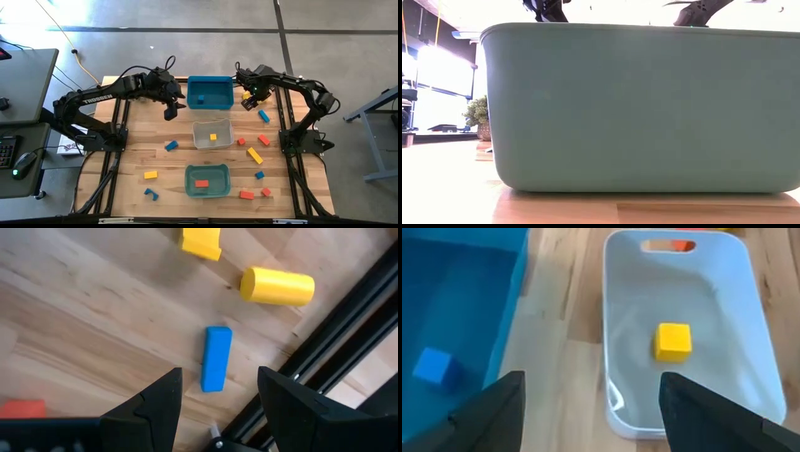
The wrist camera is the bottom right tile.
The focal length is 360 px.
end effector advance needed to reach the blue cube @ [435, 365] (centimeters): 21.1
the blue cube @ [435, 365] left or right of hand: left
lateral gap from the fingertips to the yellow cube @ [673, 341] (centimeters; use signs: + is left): -9.5
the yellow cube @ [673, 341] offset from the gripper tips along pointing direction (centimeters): 23.4
